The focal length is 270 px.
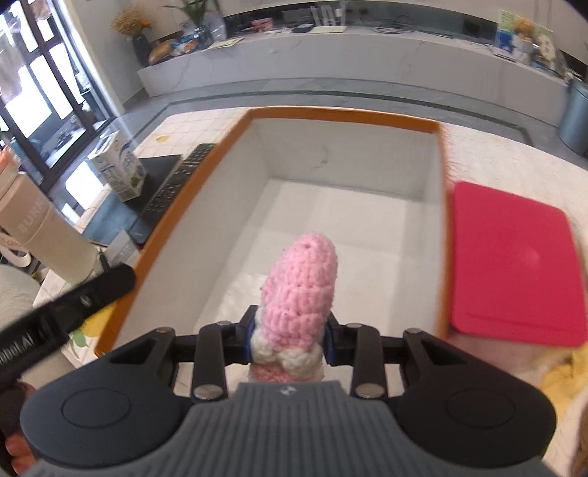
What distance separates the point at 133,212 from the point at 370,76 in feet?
4.937

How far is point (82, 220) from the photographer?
1.406ft

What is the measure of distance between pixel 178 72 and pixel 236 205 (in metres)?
2.063

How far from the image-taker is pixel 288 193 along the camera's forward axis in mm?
352

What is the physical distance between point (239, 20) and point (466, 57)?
1.512 meters

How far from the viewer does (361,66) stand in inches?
51.04

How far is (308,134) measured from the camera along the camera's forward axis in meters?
0.293

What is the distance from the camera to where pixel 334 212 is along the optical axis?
323 mm

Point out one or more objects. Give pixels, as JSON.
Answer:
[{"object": "yellow cloth", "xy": [562, 382]}]

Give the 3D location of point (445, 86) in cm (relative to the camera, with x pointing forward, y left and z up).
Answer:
(117.7, -87.5, 90.5)

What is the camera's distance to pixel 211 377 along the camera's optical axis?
6.2cm

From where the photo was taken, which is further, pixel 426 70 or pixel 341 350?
pixel 426 70

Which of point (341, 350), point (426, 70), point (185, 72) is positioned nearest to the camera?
point (341, 350)

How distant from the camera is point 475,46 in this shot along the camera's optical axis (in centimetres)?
95.4

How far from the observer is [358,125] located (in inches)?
10.27

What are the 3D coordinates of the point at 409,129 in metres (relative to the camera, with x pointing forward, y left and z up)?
(0.241, -0.120, 0.118)

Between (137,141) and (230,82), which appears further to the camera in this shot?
(230,82)

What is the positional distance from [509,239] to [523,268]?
0.023 meters
